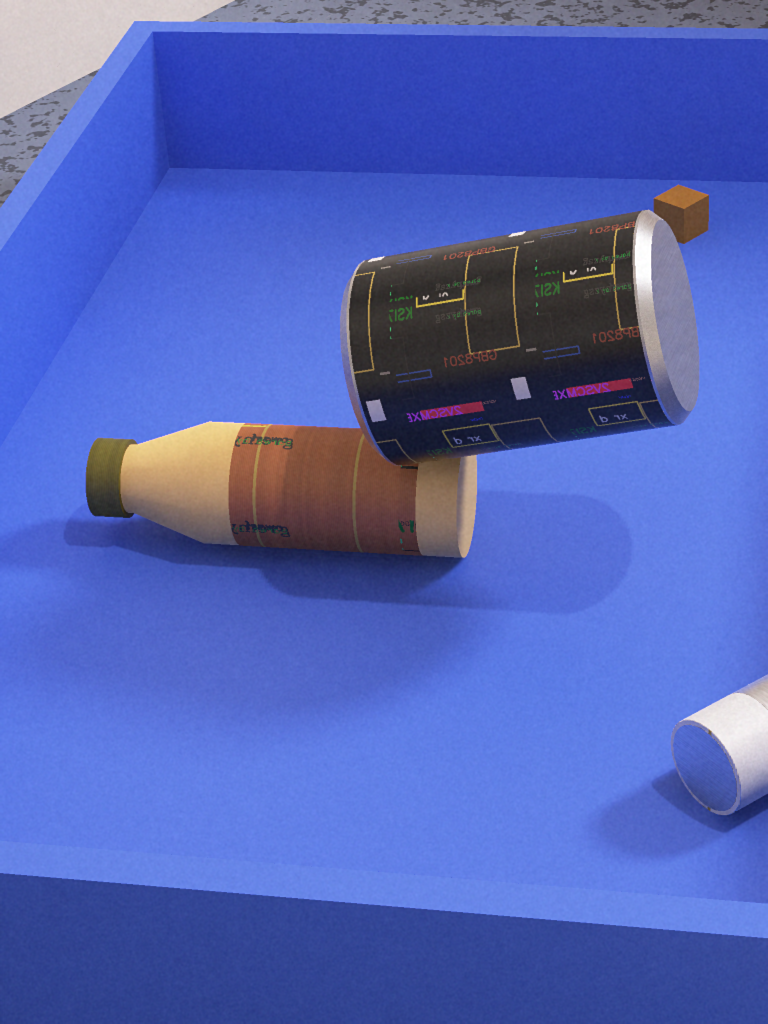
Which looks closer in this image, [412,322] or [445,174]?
[412,322]

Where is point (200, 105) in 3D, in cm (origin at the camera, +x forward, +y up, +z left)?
(116.4, 19.9, 9.0)

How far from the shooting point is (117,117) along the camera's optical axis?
1.100 meters

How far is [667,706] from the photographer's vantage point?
0.803 metres

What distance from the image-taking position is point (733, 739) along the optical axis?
2.420 ft

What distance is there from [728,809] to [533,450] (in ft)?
0.769

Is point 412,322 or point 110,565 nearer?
point 412,322

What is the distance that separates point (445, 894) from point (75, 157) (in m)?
0.513

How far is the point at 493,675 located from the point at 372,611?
0.194 ft

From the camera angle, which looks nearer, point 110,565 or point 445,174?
point 110,565

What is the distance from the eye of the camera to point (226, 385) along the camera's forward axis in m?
1.002

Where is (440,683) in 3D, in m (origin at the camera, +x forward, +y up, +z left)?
(0.821, -0.059, -0.019)

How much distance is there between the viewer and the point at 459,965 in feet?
2.074

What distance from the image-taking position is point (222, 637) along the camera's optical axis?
852mm

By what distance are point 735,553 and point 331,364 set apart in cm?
21.8

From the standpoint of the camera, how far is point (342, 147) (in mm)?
1162

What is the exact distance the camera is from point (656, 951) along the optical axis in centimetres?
61.6

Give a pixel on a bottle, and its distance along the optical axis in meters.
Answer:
(286,490), 0.866 meters
